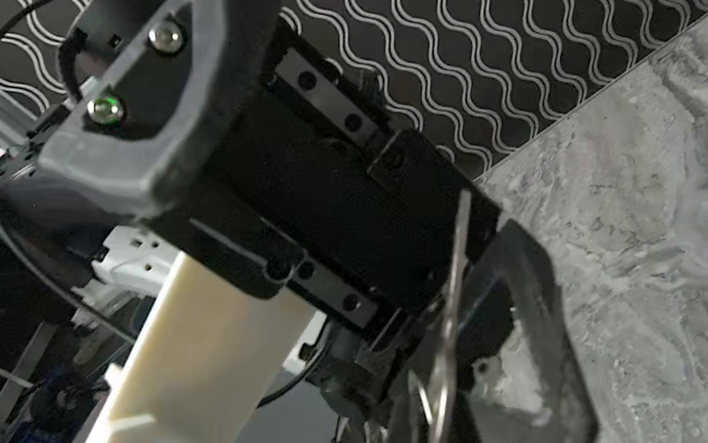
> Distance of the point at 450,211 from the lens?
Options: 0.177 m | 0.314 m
0.177 m
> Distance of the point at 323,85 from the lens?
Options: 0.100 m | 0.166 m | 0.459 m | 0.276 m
0.166 m
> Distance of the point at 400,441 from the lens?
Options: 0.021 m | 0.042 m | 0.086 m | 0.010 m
0.086 m
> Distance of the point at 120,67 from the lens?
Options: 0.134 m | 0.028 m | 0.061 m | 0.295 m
0.134 m
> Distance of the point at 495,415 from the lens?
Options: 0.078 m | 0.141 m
0.141 m
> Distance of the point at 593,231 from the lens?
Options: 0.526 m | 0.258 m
0.526 m
